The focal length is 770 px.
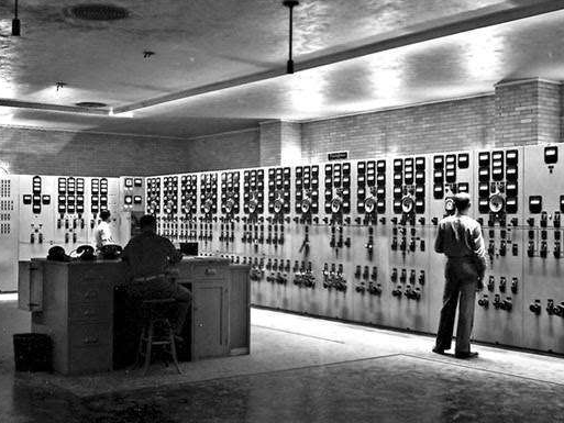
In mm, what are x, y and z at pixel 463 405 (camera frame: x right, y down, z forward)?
(1575, 1689, 6672)

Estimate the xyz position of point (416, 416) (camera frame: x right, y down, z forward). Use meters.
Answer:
(1.10, 1.68, 6.29)

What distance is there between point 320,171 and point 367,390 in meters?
5.81

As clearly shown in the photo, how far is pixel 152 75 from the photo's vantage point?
1214 centimetres

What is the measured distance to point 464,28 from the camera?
350 inches

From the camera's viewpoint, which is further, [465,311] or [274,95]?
[274,95]

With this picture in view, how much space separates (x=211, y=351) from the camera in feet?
29.0

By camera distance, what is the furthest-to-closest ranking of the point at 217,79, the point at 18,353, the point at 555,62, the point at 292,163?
the point at 292,163
the point at 217,79
the point at 555,62
the point at 18,353

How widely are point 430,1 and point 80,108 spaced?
31.6ft

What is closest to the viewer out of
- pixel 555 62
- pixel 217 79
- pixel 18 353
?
pixel 18 353

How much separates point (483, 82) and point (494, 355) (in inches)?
190

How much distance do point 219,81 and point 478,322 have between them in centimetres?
576

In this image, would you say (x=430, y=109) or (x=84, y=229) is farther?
(x=84, y=229)

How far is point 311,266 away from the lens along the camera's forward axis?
12683mm

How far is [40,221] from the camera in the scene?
16589mm

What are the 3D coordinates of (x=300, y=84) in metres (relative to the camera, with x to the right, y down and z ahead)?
(0.30, -2.08, 12.49)

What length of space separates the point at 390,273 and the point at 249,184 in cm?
384

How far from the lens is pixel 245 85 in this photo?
12.6 metres

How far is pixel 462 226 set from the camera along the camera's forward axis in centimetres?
908

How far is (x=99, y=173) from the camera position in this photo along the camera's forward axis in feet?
64.0

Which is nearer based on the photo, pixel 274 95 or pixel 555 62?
pixel 555 62

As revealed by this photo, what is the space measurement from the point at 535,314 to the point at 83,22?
650 centimetres

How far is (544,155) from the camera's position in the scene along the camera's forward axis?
9.47 m
